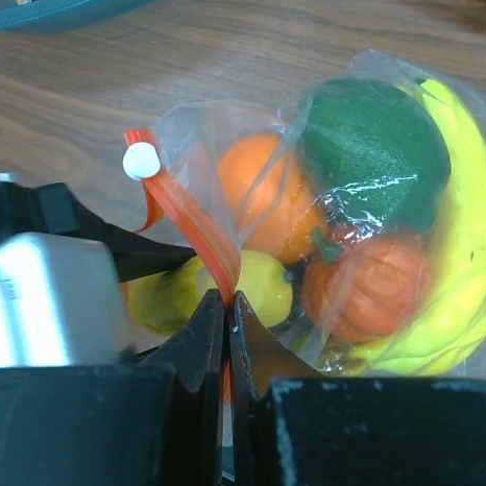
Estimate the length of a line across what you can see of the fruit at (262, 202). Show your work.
Actual size ≈ 4.4 cm
Endpoints: (234, 214), (307, 184)
Size in the image = sqrt((307 - 234)^2 + (214 - 184)^2) = 79 px
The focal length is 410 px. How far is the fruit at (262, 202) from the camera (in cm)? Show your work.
Depth = focal length * actual size / size in the image = 410 * 4.4 / 79 = 22.8 cm
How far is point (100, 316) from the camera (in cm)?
10.3
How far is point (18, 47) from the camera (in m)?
0.37
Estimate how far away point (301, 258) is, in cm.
23.3
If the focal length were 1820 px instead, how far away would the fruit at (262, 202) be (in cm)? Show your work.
Depth = focal length * actual size / size in the image = 1820 * 4.4 / 79 = 101.4 cm
